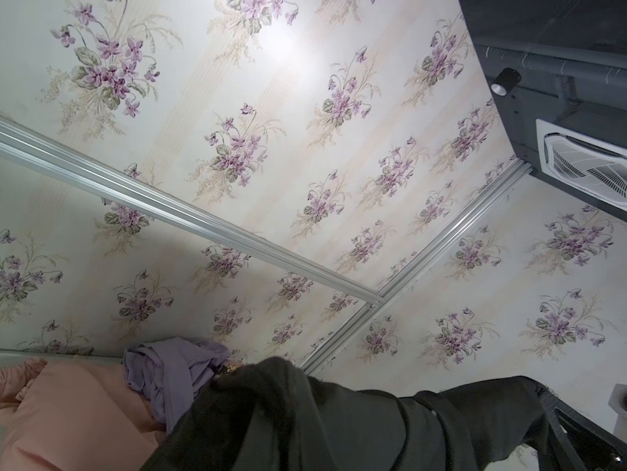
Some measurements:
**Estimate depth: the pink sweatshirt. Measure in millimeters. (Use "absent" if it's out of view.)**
372

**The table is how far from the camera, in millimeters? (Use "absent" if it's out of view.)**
absent

